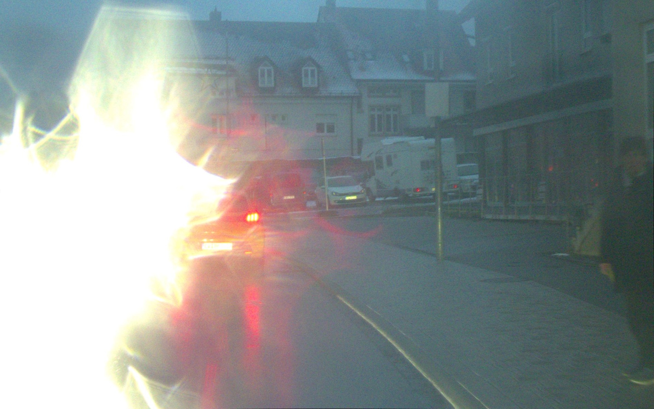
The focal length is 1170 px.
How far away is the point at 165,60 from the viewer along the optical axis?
245 ft

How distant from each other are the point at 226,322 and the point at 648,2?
8293 mm

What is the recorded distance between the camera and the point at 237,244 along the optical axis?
19254 mm

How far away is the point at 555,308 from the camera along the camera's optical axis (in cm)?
1311

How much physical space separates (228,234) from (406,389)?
10895 millimetres

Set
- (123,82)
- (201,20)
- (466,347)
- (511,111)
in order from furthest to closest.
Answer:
(201,20) → (123,82) → (511,111) → (466,347)

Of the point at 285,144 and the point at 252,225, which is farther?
the point at 285,144

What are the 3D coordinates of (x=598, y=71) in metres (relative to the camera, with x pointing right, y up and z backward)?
(7.23, 3.38, -30.81)

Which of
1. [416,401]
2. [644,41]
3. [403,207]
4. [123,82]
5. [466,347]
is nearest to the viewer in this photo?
[416,401]

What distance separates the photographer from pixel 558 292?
585 inches

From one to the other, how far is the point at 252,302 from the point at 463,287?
468cm

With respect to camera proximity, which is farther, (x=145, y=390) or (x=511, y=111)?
(x=511, y=111)

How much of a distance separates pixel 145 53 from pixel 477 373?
6779 centimetres

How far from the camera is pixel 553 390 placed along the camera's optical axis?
827 cm

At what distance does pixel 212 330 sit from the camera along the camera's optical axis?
62.8 feet

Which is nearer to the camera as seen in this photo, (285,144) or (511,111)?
(511,111)

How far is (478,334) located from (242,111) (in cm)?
6351

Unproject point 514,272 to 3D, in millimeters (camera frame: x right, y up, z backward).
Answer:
(2945, -1113, -18095)

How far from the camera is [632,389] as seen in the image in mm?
8224

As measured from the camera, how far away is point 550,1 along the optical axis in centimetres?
3450

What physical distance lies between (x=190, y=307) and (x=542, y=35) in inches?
767

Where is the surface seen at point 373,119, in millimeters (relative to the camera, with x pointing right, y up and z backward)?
(3269, 5343, -77935)

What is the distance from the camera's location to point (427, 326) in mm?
11980
